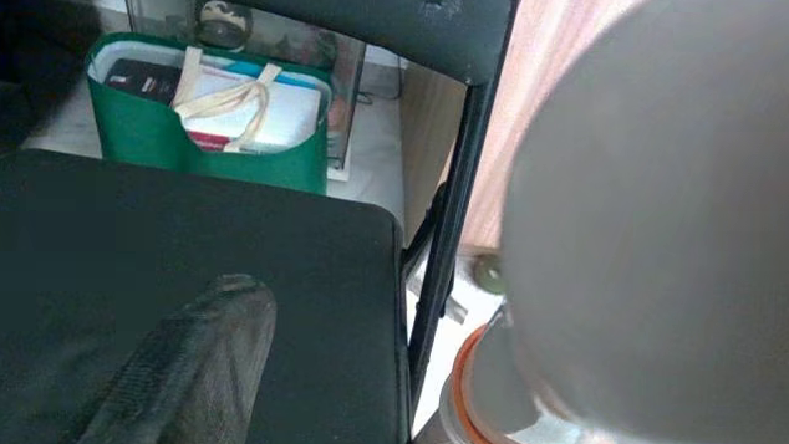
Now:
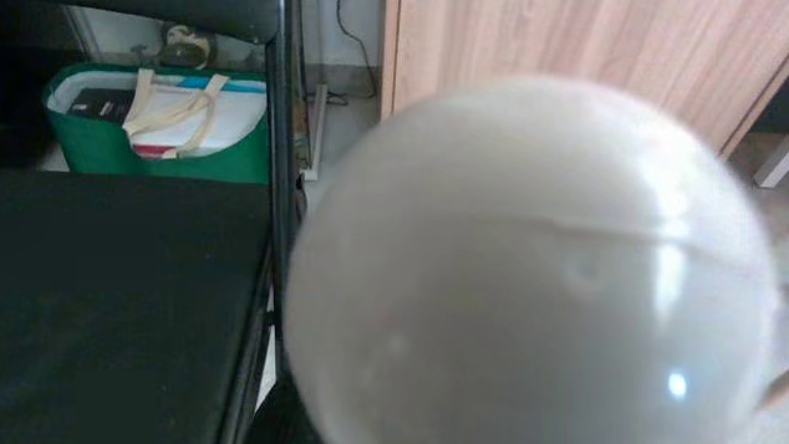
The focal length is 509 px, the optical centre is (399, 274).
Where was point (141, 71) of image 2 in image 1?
[189, 49]
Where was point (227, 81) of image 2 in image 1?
[279, 72]
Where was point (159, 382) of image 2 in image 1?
[328, 427]
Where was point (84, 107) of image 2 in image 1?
[123, 80]
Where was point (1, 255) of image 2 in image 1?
[124, 266]
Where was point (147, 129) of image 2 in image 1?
[199, 115]
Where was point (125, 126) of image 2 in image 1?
[177, 108]
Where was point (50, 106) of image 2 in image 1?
[91, 75]
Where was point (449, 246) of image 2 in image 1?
out of view
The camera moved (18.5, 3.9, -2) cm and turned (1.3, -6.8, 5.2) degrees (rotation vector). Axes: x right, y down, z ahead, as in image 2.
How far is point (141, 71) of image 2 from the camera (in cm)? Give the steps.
In image 1: (189, 49)
Lens distortion: small
With the camera's turn undone = (189, 49) rotated by (-1.3, 6.8, -5.2) degrees = (240, 88)
Shift in x = 240 - 141 = 99 px
Pixels from centre = 240 - 399 = -159 px
Depth = (focal length * move right - pixels from centre * move ahead) / shift = (509 * 18.5 - (-159) * (-2)) / 99 = (9416.5 - 318) / 99 = 9098.5 / 99 = 91.9 cm
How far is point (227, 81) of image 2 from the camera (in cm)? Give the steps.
In image 1: (279, 72)
Lens distortion: small
With the camera's turn undone = (279, 72) rotated by (-1.3, 6.8, -5.2) degrees = (325, 98)
Shift in x = 325 - 227 = 98 px
Pixels from centre = 325 - 399 = -74 px
Depth = (focal length * move right - pixels from centre * move ahead) / shift = (509 * 18.5 - (-74) * (-2)) / 98 = (9416.5 - 148) / 98 = 9268.5 / 98 = 94.6 cm
